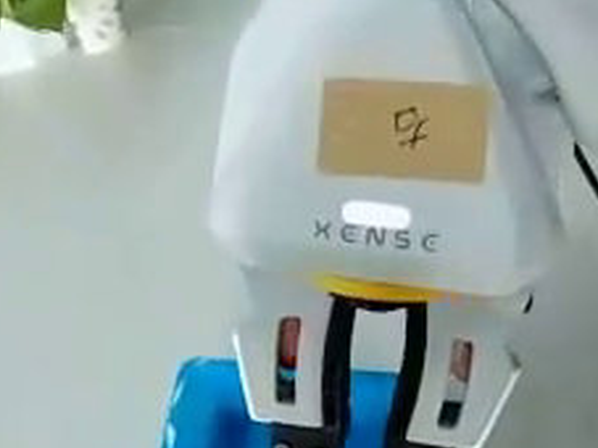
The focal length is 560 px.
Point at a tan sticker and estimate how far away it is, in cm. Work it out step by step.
Location: (383, 127)
Edge pixels: (321, 124), (487, 135)
Size in the image = sqrt((487 - 321)**2 + (135 - 124)**2) = 166 px
Real size ~ 2.5 cm
Distance = focal length * real size / size in the image = 560 * 2.5 / 166 = 8.4 cm
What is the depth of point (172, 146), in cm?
41.7
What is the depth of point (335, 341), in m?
0.16
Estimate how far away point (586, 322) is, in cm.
32.2
